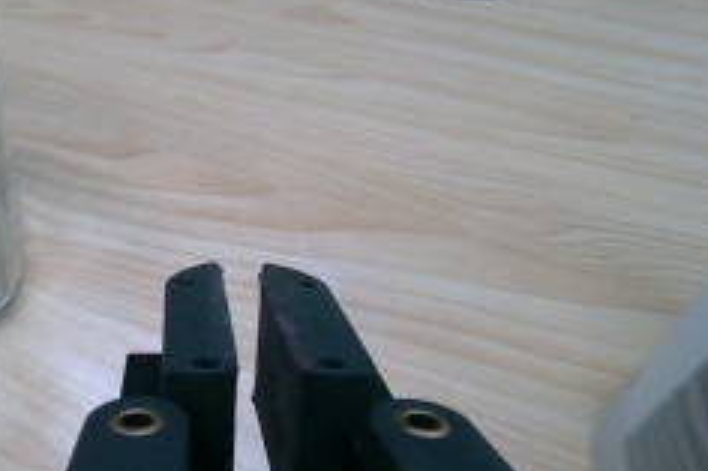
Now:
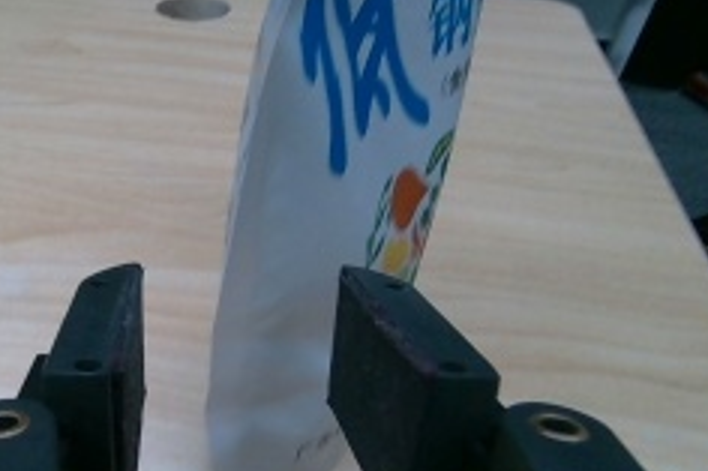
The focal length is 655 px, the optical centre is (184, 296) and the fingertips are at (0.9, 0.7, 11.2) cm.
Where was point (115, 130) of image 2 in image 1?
[404, 116]
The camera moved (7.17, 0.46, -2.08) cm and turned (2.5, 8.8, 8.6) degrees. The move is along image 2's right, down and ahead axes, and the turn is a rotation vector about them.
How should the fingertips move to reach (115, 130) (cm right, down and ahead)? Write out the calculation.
Same point in image 1: (404, 116)
Lens distortion: small
Without the rotation = (404, 116) rotated by (-2.5, -8.8, -8.6) degrees = (270, 130)
Parallax in x = 270 - 115 = 155 px
Pixels from centre = 270 - 184 = 86 px
Depth = (focal length × move right - pixels from centre × move ahead) / parallax = (655 × 7.17 - 86 × (-2.08)) / 155 = (4696.35 - (-178.88)) / 155 = 4875.23 / 155 = 31.5 cm
Right of the camera = (x - centre x) × depth / focal length = (115 - 184) × 31.5 / 655 = -3.3 cm
Down from the camera = (y - centre y) × depth / focal length = (130 - 296) × 31.5 / 655 = -8.0 cm
From the fingertips = (right, down, depth) - fingertips = (-3.3, -8.0, 31.5) - (0.9, 0.7, 11.2) = (-4.2, -8.7, 20.3) cm
Between the fingers? no
